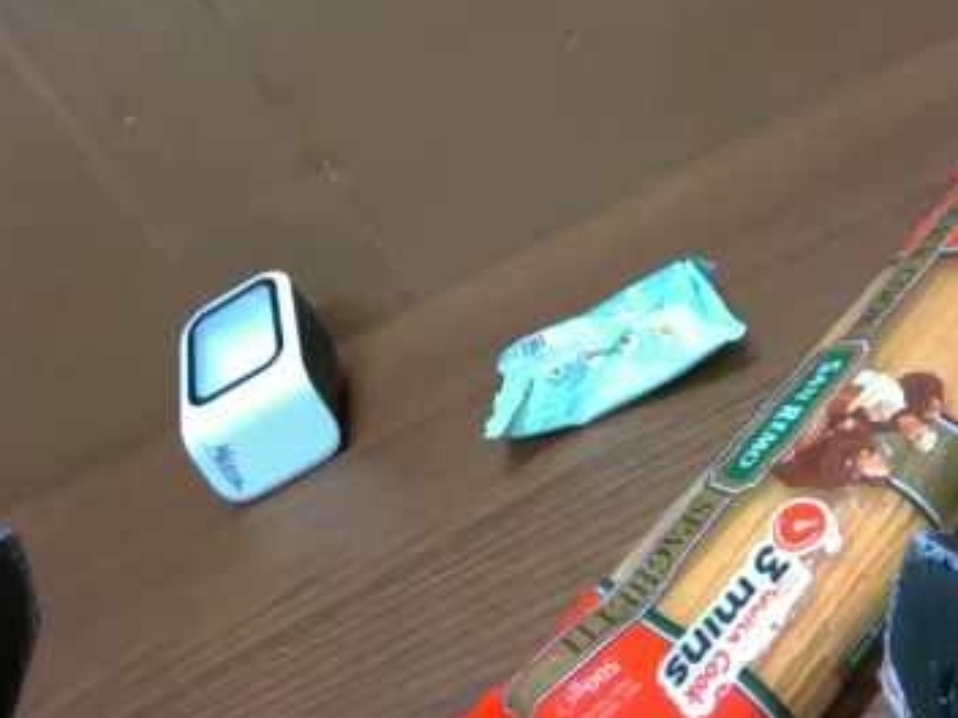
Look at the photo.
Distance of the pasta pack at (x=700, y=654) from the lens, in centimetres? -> 25.5 cm.
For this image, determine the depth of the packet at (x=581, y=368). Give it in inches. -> 17.2 in.
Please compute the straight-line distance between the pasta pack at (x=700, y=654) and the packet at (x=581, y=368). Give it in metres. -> 0.192 m.
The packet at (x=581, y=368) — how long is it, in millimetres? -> 125 mm.
